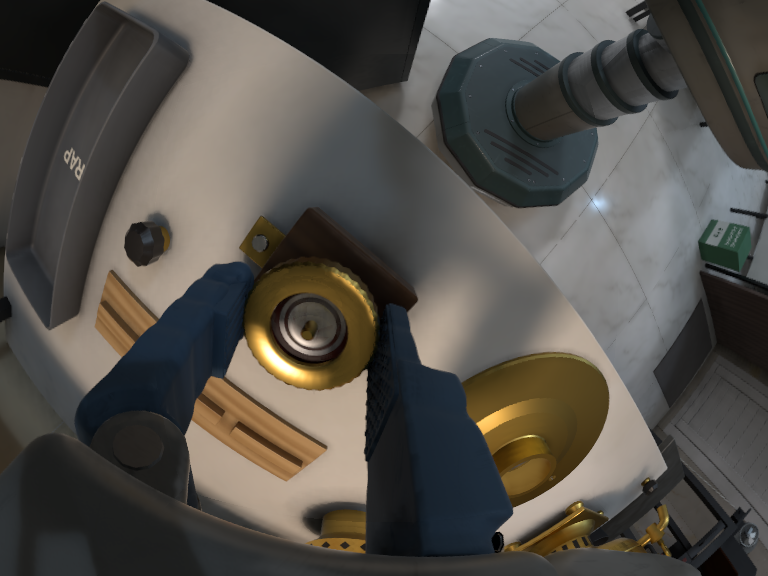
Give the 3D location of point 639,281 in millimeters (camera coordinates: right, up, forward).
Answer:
(1137, 29, 986)

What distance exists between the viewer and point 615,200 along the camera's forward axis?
887mm

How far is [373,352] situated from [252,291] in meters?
0.06

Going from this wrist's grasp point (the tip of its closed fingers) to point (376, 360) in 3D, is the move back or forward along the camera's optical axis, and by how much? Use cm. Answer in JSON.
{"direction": "back", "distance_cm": 2.4}

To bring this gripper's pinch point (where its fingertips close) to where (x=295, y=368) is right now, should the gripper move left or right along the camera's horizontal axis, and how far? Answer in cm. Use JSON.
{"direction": "left", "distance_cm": 3.5}

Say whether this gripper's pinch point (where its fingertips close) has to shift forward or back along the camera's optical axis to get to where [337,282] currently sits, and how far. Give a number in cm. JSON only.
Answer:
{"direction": "back", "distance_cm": 3.0}

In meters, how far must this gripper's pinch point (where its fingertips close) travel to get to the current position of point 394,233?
0.06

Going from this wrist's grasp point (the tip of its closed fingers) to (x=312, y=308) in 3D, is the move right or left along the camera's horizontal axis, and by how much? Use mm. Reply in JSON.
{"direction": "left", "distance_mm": 27}

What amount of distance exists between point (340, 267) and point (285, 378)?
56mm

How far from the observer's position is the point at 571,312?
0.18 m

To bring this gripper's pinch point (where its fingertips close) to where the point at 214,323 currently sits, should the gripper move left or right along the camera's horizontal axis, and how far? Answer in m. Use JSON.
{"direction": "left", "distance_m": 0.051}

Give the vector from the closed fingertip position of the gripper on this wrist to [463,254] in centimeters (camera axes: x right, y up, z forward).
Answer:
(5.0, 4.0, 2.2)

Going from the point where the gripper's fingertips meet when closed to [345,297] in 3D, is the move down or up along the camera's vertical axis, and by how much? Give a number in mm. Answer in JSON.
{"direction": "up", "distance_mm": 17}

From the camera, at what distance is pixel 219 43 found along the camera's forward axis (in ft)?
0.40

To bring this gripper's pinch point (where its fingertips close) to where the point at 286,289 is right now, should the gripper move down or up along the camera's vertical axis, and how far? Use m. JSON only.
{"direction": "up", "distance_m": 0.021}

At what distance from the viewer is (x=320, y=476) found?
0.21m

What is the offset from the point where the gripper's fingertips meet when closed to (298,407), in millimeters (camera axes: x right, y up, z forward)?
(-56, -63, 49)

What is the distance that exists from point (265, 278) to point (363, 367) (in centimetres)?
5.5

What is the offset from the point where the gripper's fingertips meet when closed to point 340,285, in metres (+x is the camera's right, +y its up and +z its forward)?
(-0.012, 0.022, -0.029)

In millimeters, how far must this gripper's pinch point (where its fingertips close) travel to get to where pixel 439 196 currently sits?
80
